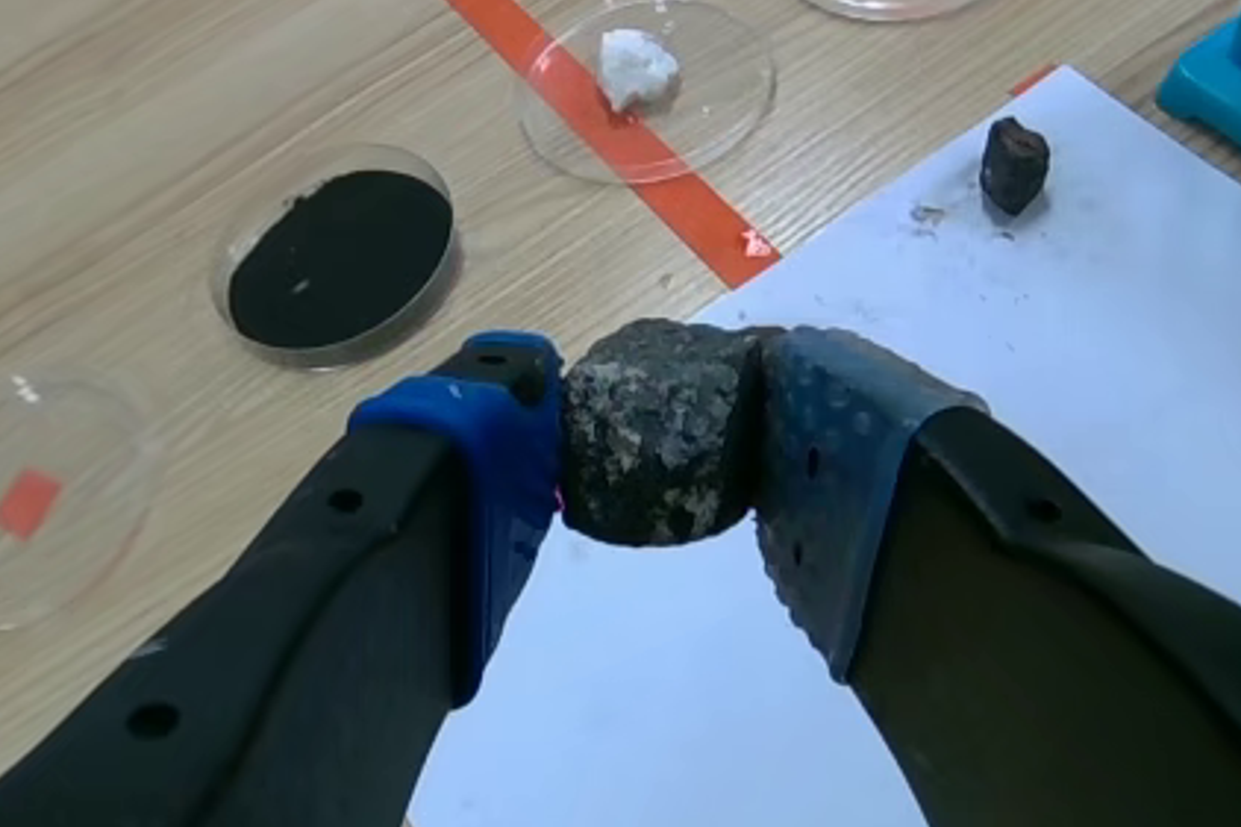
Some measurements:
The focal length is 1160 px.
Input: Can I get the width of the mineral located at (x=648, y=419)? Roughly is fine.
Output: 24 mm.
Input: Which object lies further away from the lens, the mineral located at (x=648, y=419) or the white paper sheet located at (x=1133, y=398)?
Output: The white paper sheet.
